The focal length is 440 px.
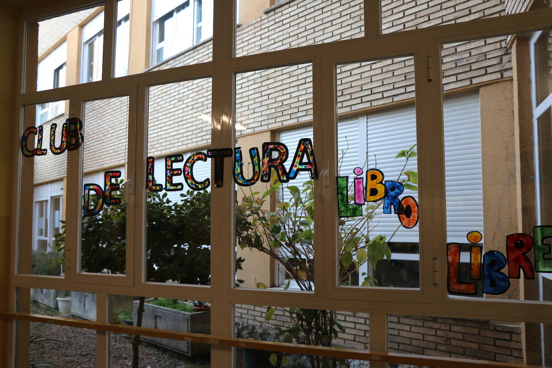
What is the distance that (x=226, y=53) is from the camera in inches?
118

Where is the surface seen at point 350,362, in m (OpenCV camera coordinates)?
(0.43, 1.03, 2.55)

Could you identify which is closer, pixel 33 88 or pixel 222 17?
pixel 222 17

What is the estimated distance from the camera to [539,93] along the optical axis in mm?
2227

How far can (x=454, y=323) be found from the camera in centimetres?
233

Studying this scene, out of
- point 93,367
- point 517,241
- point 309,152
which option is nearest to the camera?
point 517,241

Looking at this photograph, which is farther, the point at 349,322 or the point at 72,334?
the point at 72,334

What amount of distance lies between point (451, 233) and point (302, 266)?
89cm

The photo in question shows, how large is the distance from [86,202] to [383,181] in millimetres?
2283

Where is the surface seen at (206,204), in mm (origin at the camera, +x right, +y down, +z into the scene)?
(-472, 138, 3004)

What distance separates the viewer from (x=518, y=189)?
7.39 feet

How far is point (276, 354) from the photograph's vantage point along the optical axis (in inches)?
107

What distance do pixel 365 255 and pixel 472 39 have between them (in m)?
1.33

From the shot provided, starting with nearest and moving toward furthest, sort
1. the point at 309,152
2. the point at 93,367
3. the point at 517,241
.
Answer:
the point at 517,241, the point at 309,152, the point at 93,367

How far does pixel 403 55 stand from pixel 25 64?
3214 mm

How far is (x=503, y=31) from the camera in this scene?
7.62ft

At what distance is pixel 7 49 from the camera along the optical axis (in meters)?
3.77

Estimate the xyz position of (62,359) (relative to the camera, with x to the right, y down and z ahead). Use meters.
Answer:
(-1.69, 1.39, 3.49)

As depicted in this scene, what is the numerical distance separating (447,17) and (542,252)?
1352mm

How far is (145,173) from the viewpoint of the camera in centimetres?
319

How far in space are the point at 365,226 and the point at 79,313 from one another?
7.71ft

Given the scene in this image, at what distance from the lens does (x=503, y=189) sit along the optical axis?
7.47ft

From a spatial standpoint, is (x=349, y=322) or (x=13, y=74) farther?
(x=13, y=74)
